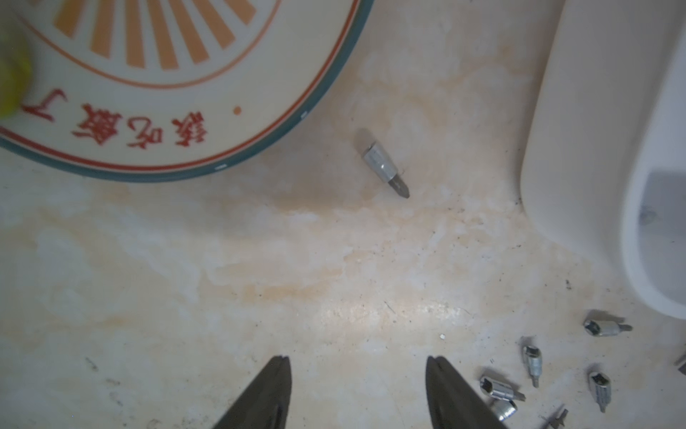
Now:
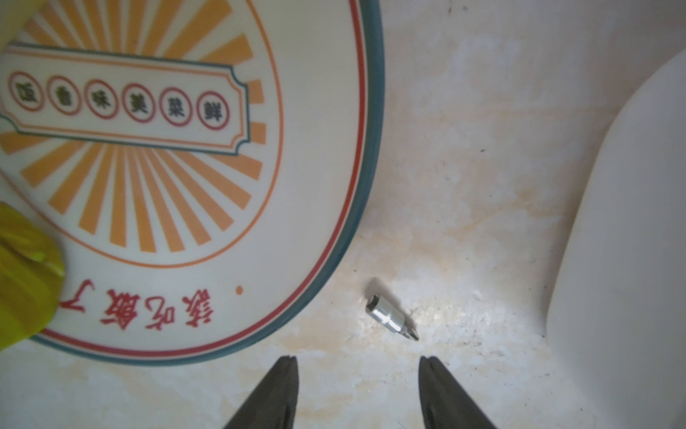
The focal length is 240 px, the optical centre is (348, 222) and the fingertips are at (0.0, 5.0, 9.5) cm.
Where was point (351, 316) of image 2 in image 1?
[345, 173]
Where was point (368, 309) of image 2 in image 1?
[363, 154]
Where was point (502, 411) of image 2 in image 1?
[480, 288]
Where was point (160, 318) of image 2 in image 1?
[144, 138]
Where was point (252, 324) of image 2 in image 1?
[245, 140]
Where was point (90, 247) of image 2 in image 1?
[64, 52]
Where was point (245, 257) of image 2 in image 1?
[246, 77]
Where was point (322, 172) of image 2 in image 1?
out of view
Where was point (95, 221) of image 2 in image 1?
[74, 23]
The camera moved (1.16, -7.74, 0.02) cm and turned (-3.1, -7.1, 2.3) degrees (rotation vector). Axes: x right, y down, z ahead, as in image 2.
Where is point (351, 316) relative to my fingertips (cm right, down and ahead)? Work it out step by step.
Match in image 1: (345, 173)
Lens distortion: small
With the camera's turn undone = (345, 173) rotated by (3.1, 7.1, -2.3) degrees = (373, 159)
Shift in y = 159 - 316 = -157 px
Pixels from centre = 159 - 222 = -63 px
Depth = (focal length * move down - pixels from centre * move ahead) / shift = (240 * (-7.74) - (-63) * 0.02) / (-157) = (-1857.6 - (-1.26)) / (-157) = -1856.34 / (-157) = 11.8 cm
Right of the camera: about 0.1 cm
Down from the camera: about 4.3 cm
Offset = (right, down, depth) - fingertips = (0.1, 4.3, 11.8) - (0.0, 5.0, 9.5) = (0.1, -0.7, 2.3) cm
Between the fingers? no
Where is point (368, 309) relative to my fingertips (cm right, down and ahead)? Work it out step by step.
Match in image 1: (363, 154)
Lens distortion: small
With the camera's turn undone = (363, 154) rotated by (3.1, 7.1, -2.3) degrees = (391, 137)
Shift in y = 137 - 309 = -172 px
Pixels from centre = 137 - 222 = -85 px
Depth = (focal length * move down - pixels from centre * move ahead) / shift = (240 * (-7.74) - (-85) * 0.02) / (-172) = (-1857.6 - (-1.7)) / (-172) = -1855.9 / (-172) = 10.8 cm
Right of the camera: about 0.9 cm
Down from the camera: about 3.6 cm
Offset = (right, down, depth) - fingertips = (0.9, 3.6, 10.8) - (0.0, 5.0, 9.5) = (0.9, -1.4, 1.3) cm
Between the fingers? no
